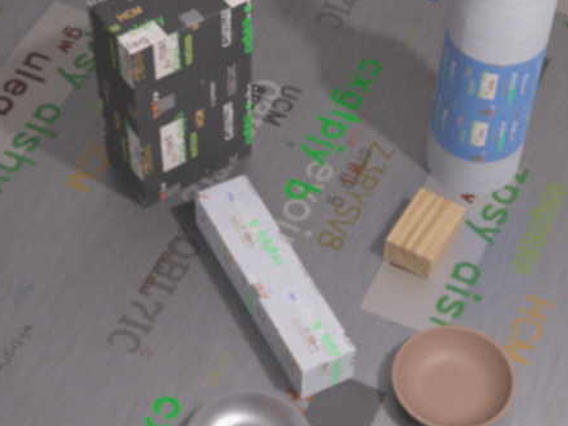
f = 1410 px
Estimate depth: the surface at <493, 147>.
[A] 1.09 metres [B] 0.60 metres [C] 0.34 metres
[A] 1.09 metres
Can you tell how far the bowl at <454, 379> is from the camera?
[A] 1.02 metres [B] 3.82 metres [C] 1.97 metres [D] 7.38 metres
[A] 1.02 metres
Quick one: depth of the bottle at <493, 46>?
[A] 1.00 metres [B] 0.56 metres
[A] 1.00 metres
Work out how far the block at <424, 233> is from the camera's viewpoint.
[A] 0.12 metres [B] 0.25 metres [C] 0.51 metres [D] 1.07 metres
[D] 1.07 metres
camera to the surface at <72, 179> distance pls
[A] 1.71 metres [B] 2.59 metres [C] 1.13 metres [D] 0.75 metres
[C] 1.13 metres
